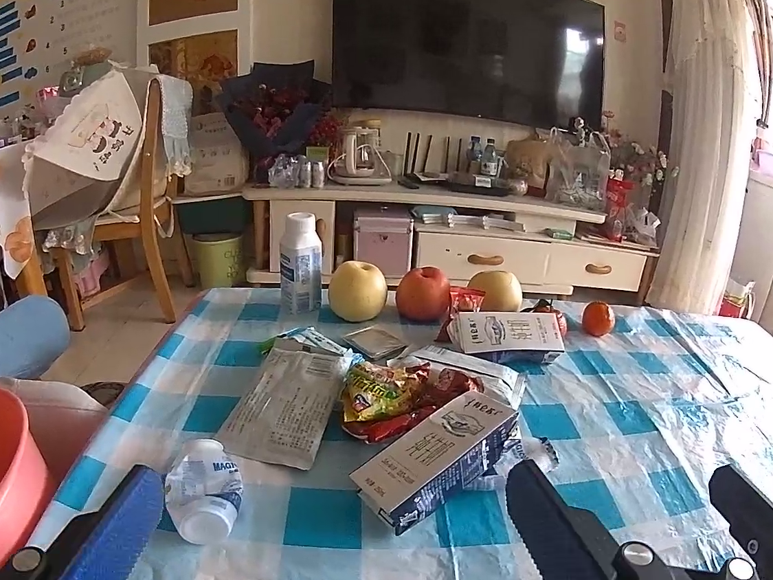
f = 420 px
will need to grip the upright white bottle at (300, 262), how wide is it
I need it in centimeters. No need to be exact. 6 cm
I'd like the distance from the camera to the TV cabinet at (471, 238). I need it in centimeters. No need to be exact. 152 cm
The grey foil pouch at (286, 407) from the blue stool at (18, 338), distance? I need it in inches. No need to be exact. 21 in
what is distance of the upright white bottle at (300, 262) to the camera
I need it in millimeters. 551 mm
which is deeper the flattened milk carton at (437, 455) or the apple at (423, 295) The apple
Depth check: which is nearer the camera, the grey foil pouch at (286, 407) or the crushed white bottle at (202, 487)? The crushed white bottle
